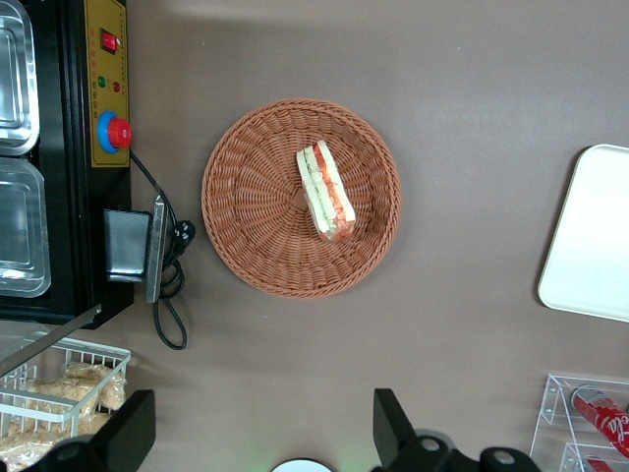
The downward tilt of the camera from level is 79°.
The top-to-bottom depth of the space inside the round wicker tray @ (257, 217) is 42 millimeters.
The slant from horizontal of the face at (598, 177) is 2°.
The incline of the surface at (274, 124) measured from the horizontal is 55°.
